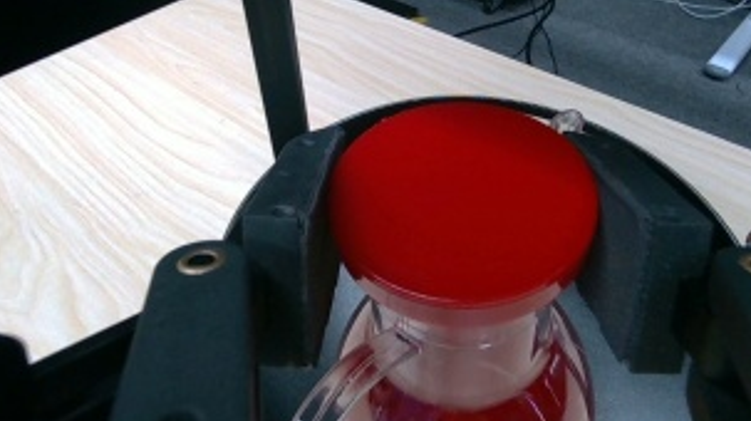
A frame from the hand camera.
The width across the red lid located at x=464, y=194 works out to 1.6 inches.
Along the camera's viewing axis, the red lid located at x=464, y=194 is 3.2 inches out.
